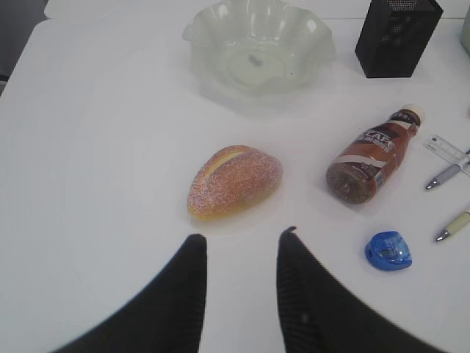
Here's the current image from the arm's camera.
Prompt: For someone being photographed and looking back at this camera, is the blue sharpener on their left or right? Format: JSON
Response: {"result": "left"}

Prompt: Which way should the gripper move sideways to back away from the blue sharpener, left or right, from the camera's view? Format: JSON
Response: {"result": "left"}

